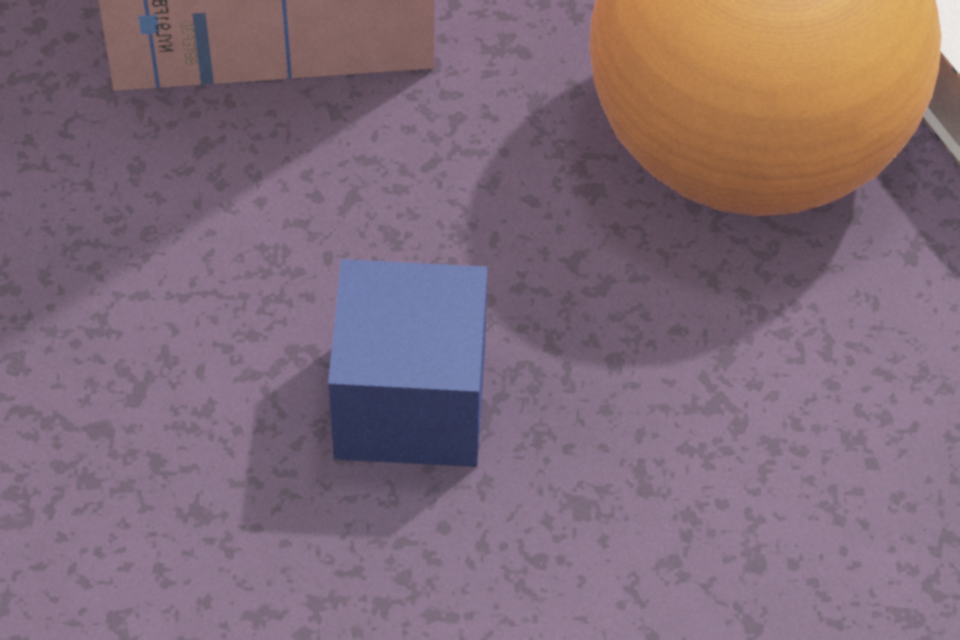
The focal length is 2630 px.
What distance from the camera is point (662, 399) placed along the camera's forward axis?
0.475 meters

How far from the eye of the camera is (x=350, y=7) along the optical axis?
19.60 inches

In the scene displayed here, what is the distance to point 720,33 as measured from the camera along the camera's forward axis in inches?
17.86

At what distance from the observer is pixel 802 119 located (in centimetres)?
45.6

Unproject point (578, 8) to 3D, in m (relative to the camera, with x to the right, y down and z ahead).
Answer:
(0.020, -0.062, 0.526)

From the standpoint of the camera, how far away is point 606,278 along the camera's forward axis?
49.0cm

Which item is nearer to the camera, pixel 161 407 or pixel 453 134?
pixel 161 407

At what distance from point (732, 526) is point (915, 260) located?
68 millimetres

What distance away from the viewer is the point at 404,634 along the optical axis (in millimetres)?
449

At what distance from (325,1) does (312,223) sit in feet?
0.138

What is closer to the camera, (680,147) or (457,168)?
(680,147)

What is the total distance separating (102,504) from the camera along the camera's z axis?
1.516 feet

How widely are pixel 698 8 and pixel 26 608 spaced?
15.5cm

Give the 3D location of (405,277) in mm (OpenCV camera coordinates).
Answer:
(-13, -7, 458)

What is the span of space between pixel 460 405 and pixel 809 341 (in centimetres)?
7.3

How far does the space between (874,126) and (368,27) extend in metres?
0.102

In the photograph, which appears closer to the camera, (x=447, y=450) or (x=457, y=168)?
(x=447, y=450)

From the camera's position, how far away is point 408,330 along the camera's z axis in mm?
452

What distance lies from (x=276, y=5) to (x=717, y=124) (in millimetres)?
91

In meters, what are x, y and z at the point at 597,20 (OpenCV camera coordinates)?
(0.021, -0.054, 0.477)

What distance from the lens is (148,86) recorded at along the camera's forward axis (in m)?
0.512
